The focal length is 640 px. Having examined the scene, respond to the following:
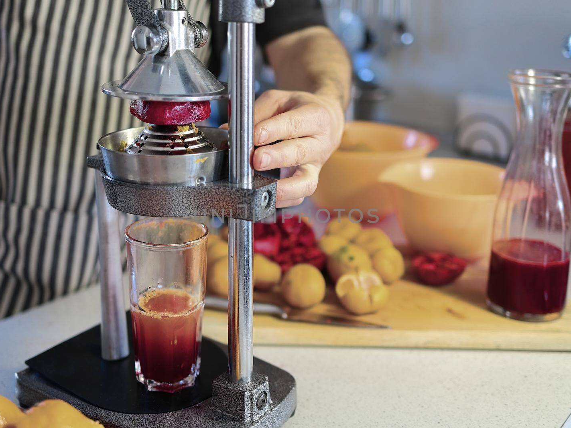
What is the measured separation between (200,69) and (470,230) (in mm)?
590

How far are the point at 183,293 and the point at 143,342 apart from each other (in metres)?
0.07

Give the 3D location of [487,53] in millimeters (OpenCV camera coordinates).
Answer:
(546, -434, 1722)

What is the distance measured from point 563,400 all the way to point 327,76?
578mm

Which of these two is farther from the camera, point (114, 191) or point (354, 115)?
point (354, 115)

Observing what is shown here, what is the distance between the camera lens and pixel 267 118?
72 centimetres

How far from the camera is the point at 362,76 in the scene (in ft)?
6.37

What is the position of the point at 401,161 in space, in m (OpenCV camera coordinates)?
(0.21, -0.09, 1.13)

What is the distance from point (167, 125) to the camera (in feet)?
1.73

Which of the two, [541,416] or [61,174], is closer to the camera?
[541,416]

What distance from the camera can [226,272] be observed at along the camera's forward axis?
877mm

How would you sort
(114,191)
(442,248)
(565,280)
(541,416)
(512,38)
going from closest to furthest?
(114,191)
(541,416)
(565,280)
(442,248)
(512,38)

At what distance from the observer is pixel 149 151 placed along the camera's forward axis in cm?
52

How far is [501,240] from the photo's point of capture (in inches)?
34.4

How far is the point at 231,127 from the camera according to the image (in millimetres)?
525

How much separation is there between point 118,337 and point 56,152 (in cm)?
48

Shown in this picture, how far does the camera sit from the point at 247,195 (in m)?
0.51

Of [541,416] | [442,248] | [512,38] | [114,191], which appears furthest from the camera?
[512,38]

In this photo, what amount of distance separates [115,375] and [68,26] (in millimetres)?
600

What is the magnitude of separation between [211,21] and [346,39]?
0.88 metres

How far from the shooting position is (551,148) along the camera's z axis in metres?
0.84

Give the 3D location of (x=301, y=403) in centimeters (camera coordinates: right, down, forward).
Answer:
(2, 21, 69)
